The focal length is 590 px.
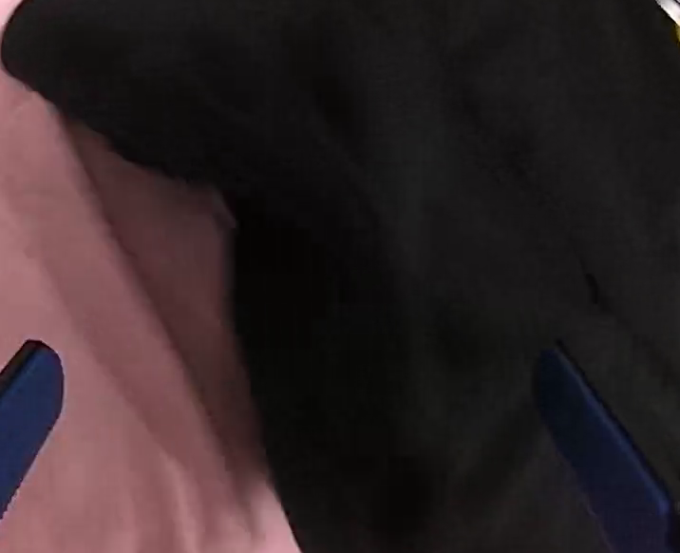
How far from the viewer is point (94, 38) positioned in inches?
5.11

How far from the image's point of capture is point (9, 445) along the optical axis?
0.089 m

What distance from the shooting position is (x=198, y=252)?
6.11 inches

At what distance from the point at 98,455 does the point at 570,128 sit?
0.203 meters

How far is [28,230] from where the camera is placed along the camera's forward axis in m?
0.130

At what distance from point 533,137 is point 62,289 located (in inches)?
6.72

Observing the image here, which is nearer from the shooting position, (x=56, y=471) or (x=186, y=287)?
(x=56, y=471)

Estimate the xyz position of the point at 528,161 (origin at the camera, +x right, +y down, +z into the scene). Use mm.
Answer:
(72, -42, 210)

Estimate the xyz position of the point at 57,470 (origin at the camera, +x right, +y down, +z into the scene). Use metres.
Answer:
(-0.068, 0.051, 0.128)

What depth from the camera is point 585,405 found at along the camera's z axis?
0.096 meters

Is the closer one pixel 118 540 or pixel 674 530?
pixel 674 530

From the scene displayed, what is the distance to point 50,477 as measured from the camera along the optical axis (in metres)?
0.127

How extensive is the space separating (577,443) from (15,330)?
12.6 cm

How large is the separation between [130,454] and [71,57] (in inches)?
4.08

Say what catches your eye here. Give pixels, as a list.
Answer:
- pants (440,164)

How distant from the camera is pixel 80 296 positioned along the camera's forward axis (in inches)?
5.37

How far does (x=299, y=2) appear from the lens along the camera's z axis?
15.3 cm
